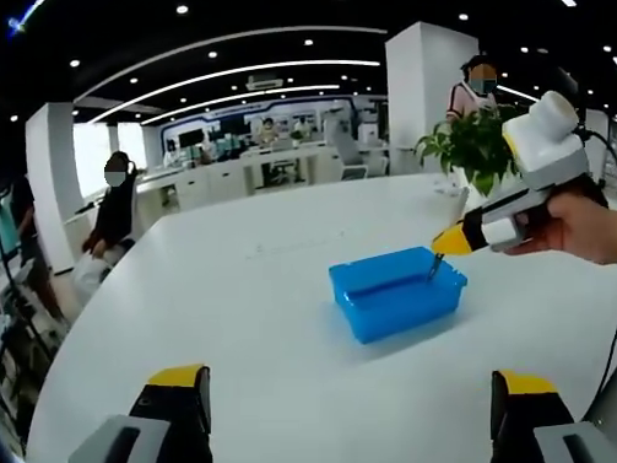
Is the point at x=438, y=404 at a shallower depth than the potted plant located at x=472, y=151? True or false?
true
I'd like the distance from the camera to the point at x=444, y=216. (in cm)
65.6 cm
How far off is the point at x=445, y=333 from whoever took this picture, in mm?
285 mm
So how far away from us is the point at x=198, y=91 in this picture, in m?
4.637 m
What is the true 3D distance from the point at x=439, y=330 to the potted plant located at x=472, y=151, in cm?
55.0 cm
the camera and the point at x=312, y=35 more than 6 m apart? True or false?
false
